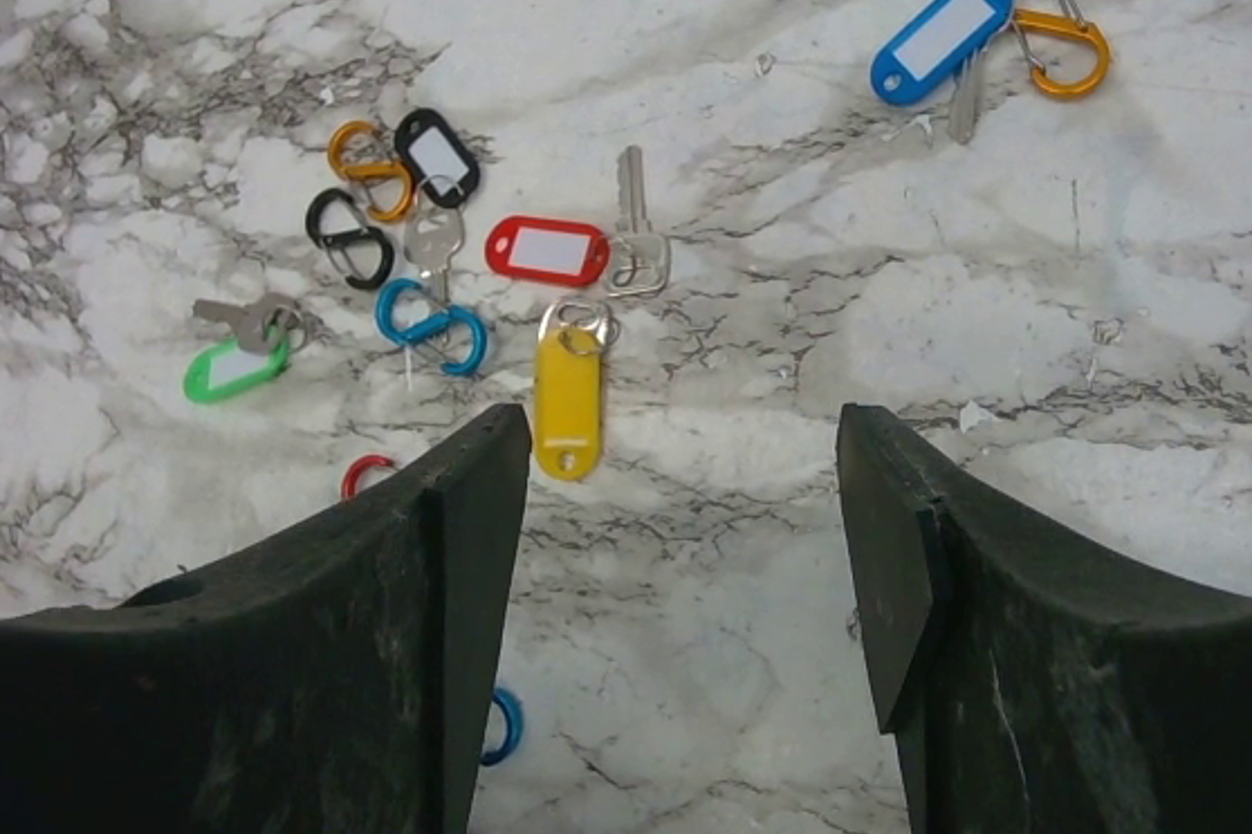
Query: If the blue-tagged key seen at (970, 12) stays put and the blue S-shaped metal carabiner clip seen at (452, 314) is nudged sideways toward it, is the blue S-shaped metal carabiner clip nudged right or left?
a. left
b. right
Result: b
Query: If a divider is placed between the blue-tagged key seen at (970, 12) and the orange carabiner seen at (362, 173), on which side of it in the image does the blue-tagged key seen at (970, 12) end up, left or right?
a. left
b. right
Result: b
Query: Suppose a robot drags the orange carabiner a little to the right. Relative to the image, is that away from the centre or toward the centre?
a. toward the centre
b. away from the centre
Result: a
